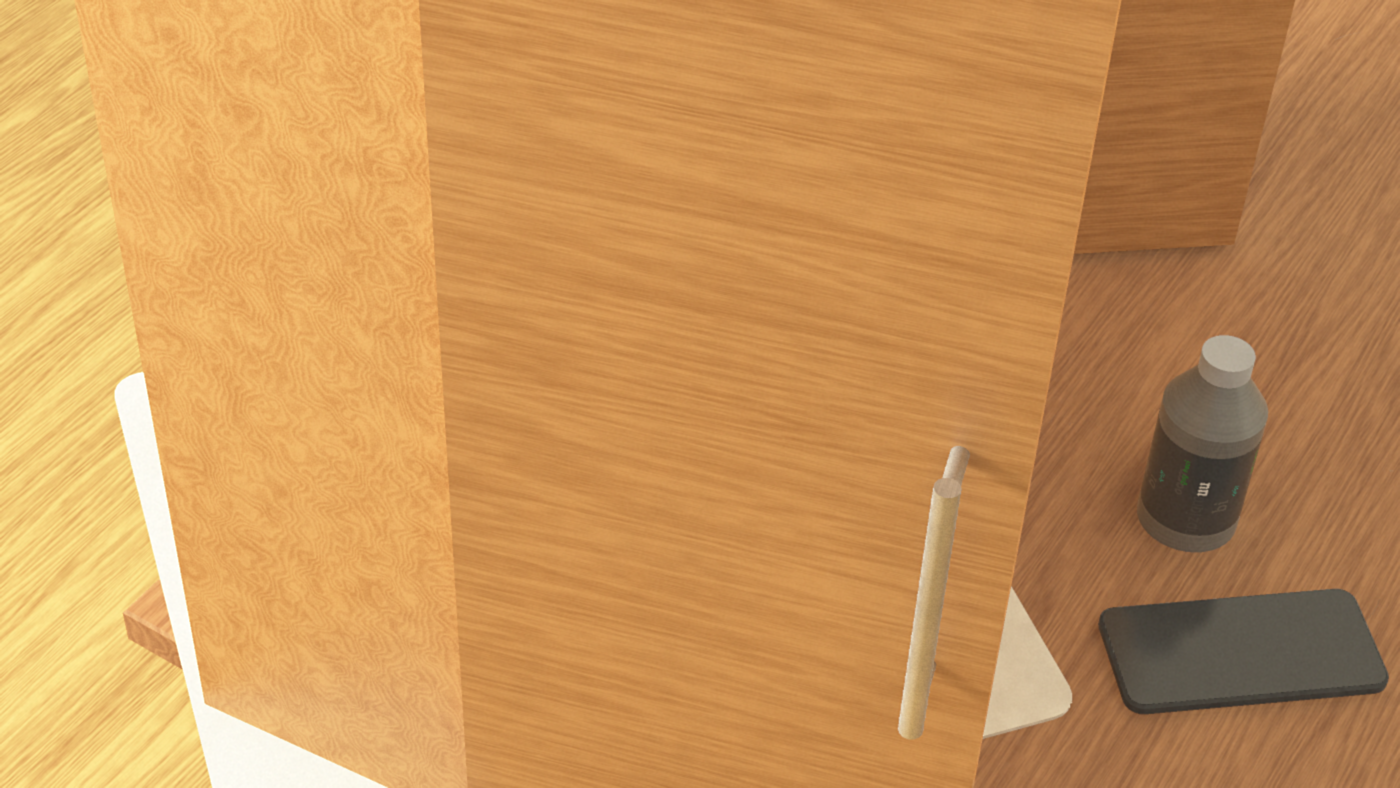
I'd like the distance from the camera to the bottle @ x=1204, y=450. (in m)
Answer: 1.35 meters
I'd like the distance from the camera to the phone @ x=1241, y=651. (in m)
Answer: 1.35 meters
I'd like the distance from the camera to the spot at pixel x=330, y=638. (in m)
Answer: 1.20 meters
